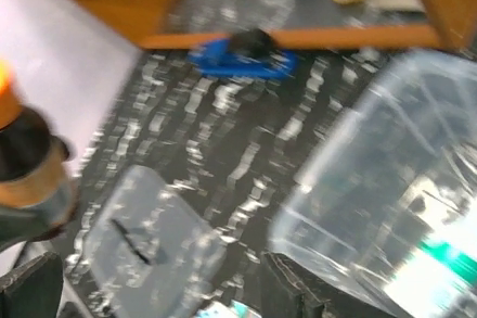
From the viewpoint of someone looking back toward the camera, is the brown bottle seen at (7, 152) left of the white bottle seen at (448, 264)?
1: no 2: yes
1
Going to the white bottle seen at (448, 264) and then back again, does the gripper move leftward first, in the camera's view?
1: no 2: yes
1
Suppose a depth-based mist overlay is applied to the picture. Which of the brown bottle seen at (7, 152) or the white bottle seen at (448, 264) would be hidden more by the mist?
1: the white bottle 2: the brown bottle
1
